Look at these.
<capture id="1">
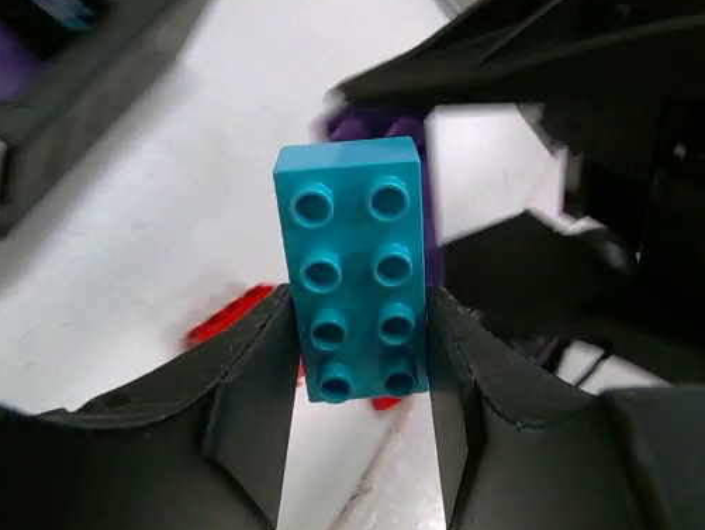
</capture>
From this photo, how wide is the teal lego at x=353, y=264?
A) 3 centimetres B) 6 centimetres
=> A
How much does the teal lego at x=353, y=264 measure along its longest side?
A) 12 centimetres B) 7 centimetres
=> B
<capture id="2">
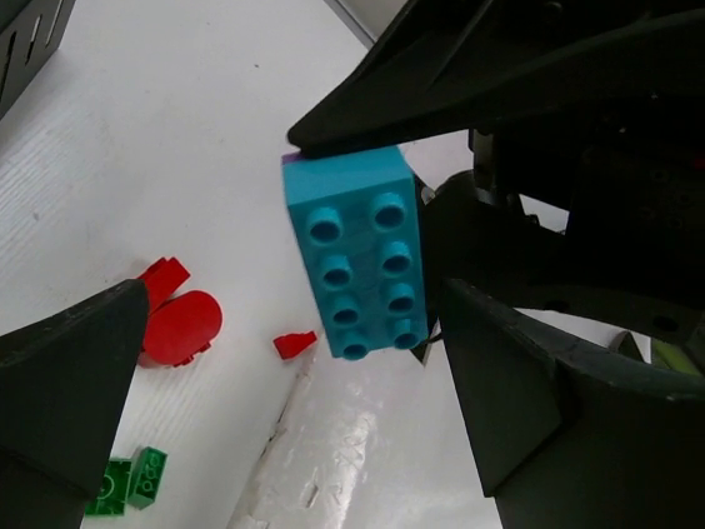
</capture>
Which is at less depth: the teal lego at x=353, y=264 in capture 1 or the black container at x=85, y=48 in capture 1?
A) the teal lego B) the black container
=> A
